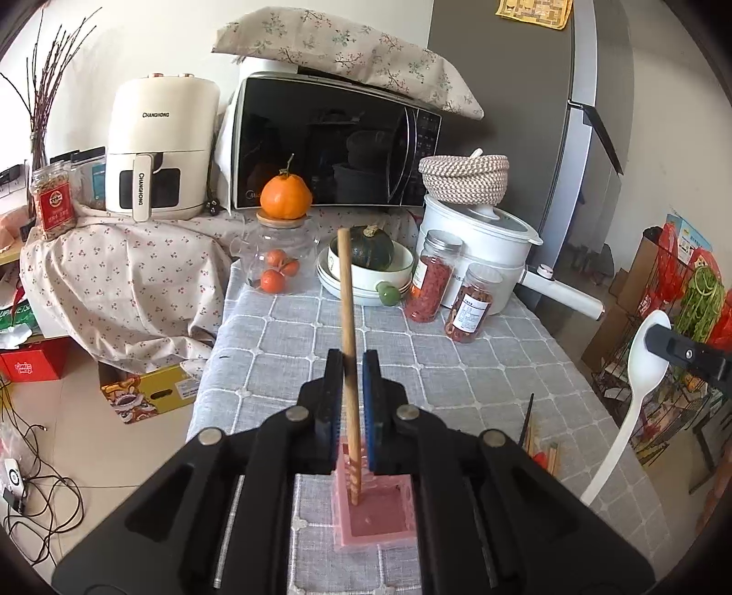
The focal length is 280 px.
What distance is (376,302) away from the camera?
0.46 m

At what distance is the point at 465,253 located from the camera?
42.9 cm

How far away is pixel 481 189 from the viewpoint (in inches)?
16.16

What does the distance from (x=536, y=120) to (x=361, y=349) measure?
672 mm

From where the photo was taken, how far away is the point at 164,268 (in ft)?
1.39

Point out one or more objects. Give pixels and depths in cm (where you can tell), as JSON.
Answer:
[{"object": "pink basket", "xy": [375, 517], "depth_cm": 18.4}, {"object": "wooden chopstick", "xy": [347, 293], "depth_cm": 13.8}, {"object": "grey fridge", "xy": [590, 151]}, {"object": "white spoon", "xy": [641, 366]}, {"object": "microwave", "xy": [333, 142], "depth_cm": 48.3}, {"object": "checked tablecloth", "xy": [457, 366], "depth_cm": 37.8}]

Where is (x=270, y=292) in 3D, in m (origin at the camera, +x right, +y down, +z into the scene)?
(-0.138, 0.008, 0.453)

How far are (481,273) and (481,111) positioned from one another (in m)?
0.42

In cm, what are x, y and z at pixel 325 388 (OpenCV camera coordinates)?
(-1.0, 3.4, 9.1)

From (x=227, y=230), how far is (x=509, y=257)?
508 millimetres

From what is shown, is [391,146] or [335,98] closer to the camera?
[335,98]

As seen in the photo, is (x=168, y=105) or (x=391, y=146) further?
(x=391, y=146)

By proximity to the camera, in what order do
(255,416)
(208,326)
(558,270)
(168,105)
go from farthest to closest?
(558,270) > (208,326) > (168,105) > (255,416)

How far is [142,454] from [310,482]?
19.56 inches

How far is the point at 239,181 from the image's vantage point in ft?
1.42

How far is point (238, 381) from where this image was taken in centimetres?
29.7

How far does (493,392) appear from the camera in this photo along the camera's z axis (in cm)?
33.8

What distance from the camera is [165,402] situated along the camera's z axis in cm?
49.7
